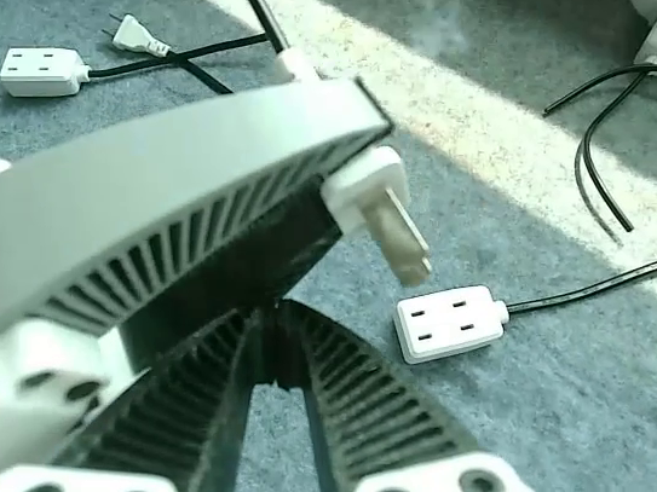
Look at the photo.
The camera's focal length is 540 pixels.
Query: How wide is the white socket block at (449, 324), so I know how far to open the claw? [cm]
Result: 3.1 cm
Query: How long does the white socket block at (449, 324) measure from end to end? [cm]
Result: 5.9 cm
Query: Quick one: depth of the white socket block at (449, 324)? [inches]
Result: 10.6 in
